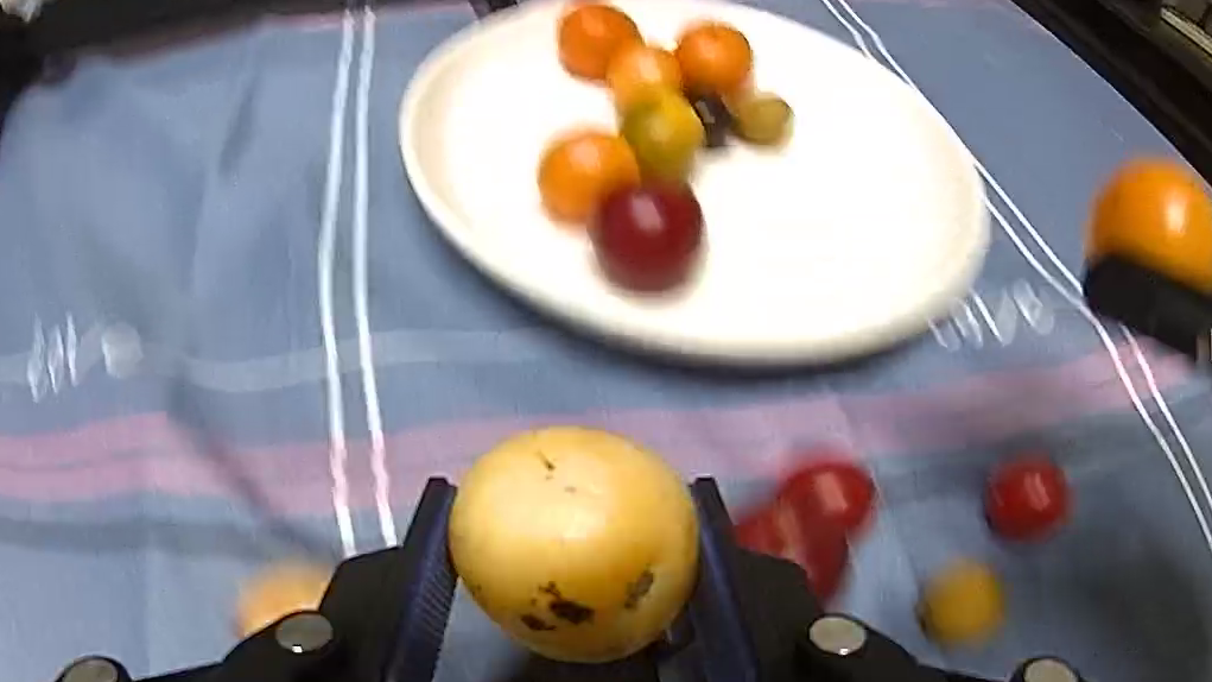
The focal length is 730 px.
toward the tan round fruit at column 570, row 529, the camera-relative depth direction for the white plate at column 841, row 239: closer
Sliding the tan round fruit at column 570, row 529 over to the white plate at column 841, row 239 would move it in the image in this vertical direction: up.
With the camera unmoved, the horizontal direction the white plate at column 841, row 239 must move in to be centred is left.
